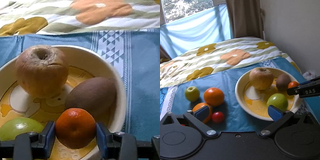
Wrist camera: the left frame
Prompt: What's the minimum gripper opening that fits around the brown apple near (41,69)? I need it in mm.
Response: 65 mm, roughly.

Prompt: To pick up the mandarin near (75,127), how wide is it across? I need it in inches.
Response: 1.3 in wide.

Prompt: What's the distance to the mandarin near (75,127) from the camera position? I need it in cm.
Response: The camera is 12.8 cm from the mandarin near (75,127).

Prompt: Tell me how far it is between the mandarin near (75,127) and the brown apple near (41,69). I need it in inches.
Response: About 3.8 in apart.

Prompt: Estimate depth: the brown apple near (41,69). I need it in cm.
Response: 20.4 cm, roughly.

